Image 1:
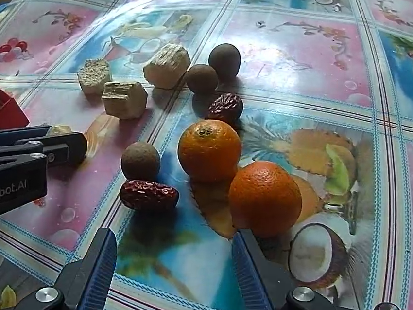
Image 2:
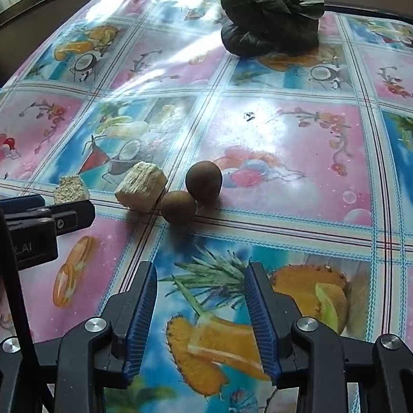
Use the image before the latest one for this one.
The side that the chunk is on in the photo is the left.
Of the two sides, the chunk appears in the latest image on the left.
